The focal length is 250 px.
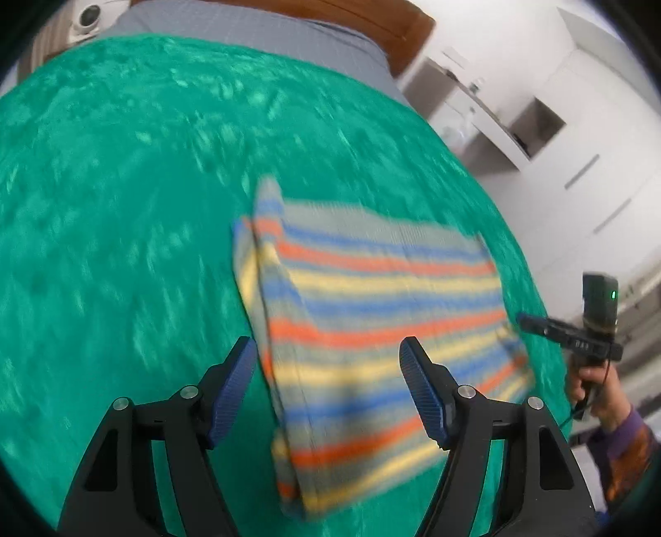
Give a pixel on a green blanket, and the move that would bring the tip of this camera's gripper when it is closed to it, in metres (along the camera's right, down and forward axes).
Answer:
(123, 206), offset (-0.150, -0.086, 0.006)

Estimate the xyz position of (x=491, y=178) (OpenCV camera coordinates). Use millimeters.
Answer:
(1624, -968, 2008)

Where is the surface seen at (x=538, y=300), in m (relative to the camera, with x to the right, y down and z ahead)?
(0.478, 0.056, 0.432)

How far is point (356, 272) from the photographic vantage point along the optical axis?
0.688 ft

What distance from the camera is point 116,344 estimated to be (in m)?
0.10

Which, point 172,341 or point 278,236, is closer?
point 172,341

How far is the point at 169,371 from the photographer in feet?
0.36

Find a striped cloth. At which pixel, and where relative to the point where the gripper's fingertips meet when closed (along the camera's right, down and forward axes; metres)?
[372, 298], offset (0.036, -0.017, 0.074)

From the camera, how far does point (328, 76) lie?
53.9 cm

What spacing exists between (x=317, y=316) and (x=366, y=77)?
1.04 meters

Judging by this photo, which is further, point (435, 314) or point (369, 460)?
point (435, 314)

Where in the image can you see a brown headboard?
[396, 24]

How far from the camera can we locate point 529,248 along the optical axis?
5.585ft

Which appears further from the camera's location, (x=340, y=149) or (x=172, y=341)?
(x=340, y=149)

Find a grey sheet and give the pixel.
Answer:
(256, 29)

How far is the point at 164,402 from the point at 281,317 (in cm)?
9.6

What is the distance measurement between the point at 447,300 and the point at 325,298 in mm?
147

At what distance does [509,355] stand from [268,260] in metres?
0.32

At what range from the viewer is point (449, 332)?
0.23 meters

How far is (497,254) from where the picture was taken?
399mm

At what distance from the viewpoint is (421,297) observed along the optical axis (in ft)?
0.76
